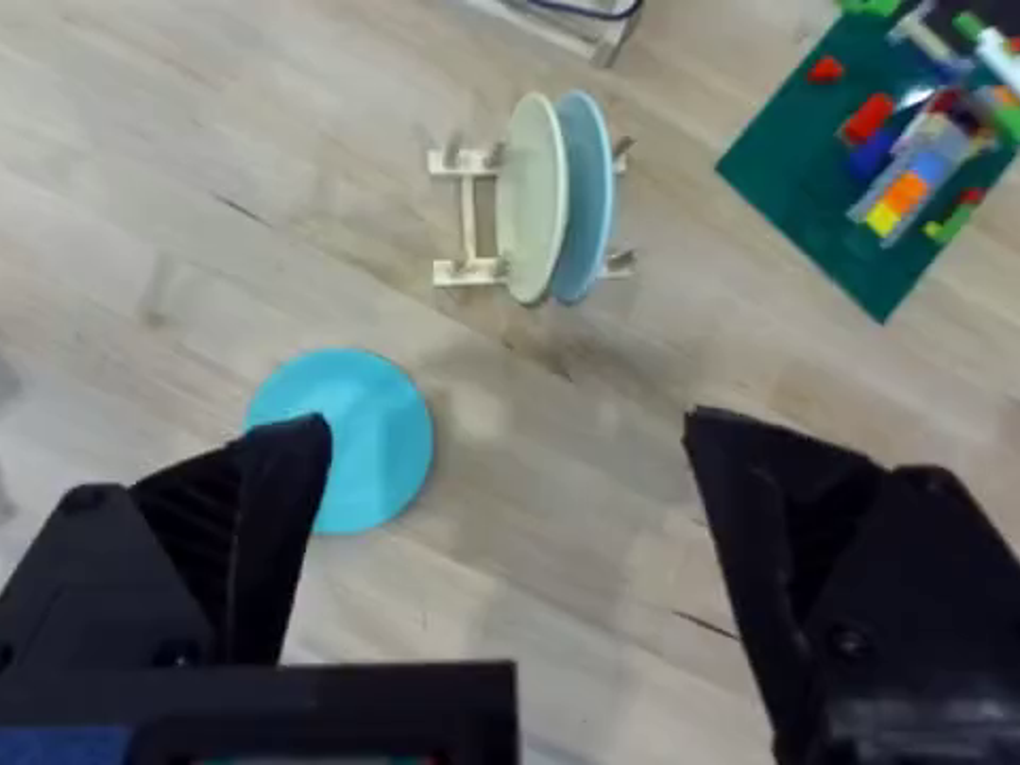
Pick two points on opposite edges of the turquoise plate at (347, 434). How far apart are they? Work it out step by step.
Real size ≈ 11.6 cm
Edges: (297, 358), (401, 514)
Size in pixels = √((401 − 297)² + (514 − 358)²) = 187 px
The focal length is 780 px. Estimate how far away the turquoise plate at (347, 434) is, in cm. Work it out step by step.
Distance = focal length × real size ÷ size in pixels = 780 × 11.6 ÷ 187 = 48.4 cm
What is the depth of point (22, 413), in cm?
46.3
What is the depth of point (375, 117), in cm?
48.8
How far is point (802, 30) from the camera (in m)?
0.526
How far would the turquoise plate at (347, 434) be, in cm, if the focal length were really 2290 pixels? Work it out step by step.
Distance = focal length × real size ÷ size in pixels = 2290 × 11.6 ÷ 187 = 142.1 cm
